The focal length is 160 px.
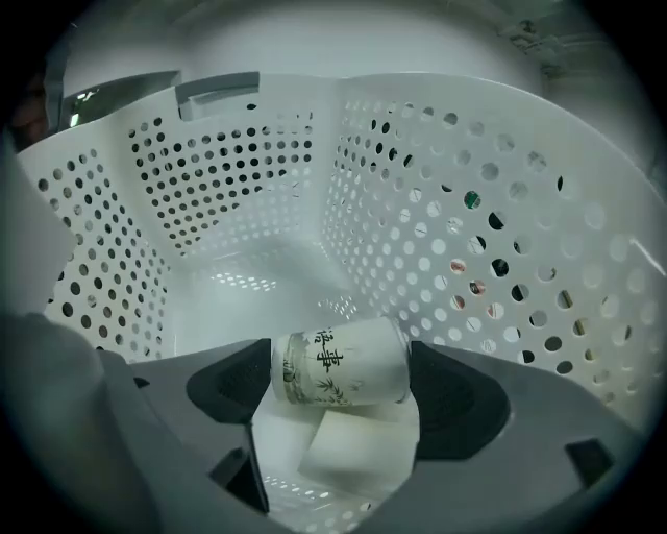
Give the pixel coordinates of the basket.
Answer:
(439, 241)

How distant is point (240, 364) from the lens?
57mm

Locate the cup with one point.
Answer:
[339, 363]
